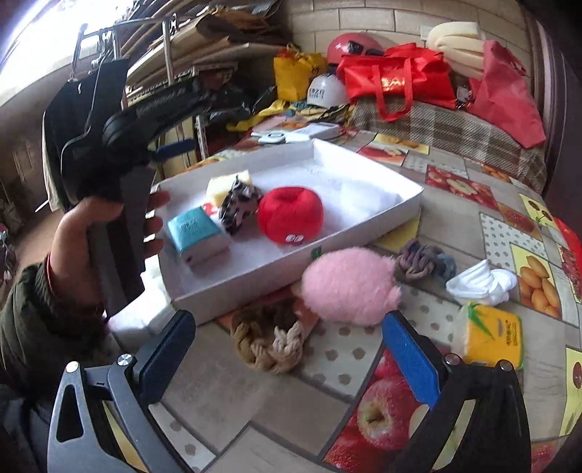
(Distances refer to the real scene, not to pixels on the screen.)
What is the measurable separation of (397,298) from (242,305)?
122 mm

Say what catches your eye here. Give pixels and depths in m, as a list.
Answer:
- white tray [367, 222]: 0.197 m

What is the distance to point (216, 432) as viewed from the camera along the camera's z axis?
0.350ft

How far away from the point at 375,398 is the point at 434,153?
1.876ft

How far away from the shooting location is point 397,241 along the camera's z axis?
0.755ft

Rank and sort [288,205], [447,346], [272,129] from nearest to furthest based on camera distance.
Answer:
1. [447,346]
2. [288,205]
3. [272,129]

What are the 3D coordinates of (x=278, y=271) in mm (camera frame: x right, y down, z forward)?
(-8, 20, 175)

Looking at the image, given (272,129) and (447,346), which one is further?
(272,129)

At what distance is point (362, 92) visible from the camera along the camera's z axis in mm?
574

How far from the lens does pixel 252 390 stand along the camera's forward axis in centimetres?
13.1

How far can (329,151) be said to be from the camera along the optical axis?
0.37 m

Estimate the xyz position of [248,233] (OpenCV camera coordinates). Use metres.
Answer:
(-0.045, -0.014, 0.248)

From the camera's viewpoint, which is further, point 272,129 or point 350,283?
point 272,129

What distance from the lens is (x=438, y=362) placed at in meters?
0.06

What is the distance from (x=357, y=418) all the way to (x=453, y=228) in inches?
10.09

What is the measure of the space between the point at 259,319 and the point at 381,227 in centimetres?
15.3

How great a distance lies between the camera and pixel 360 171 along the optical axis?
320 mm

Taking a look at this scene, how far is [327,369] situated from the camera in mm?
139
